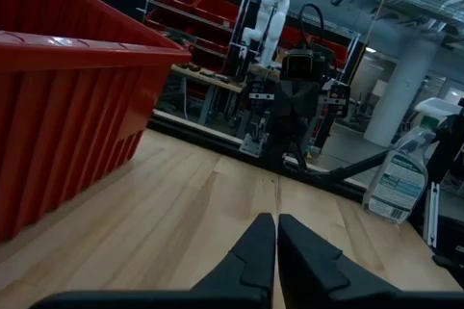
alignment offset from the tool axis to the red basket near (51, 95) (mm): 171 to the left and 32 up
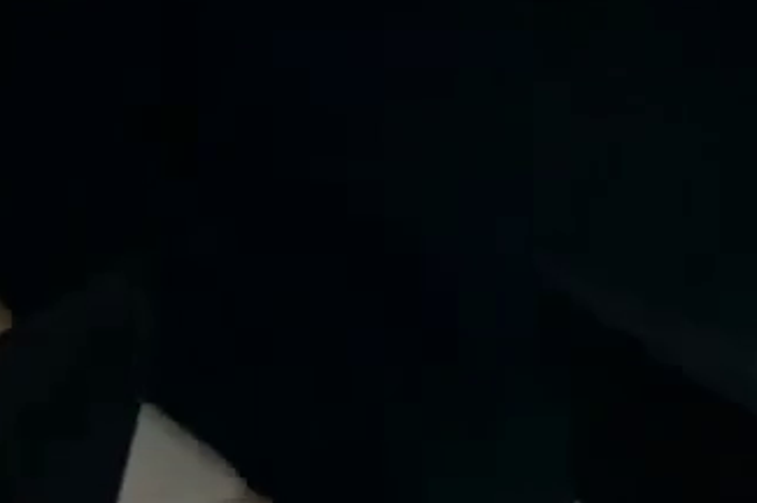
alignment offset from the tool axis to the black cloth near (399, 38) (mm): 28 to the right and 9 up
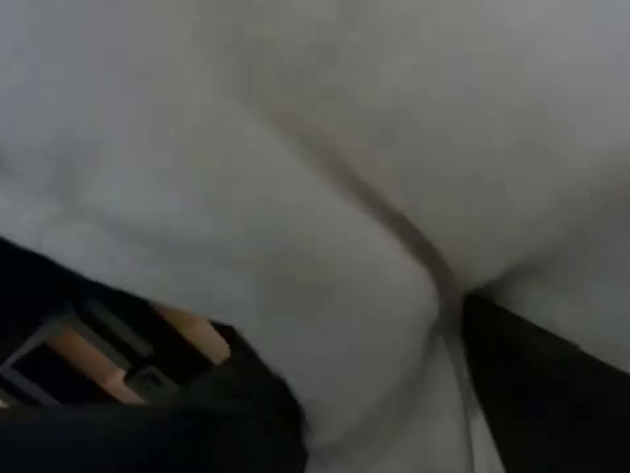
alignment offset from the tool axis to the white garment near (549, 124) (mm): 31 to the right and 48 up
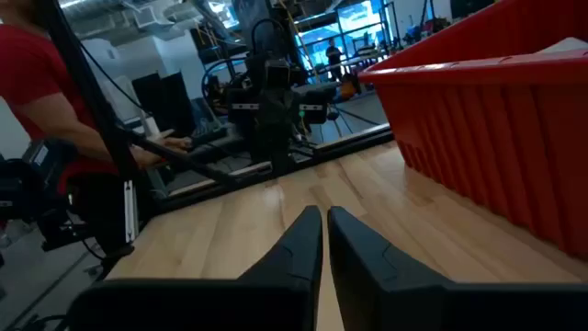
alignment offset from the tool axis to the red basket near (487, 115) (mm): 178 to the right and 1 up
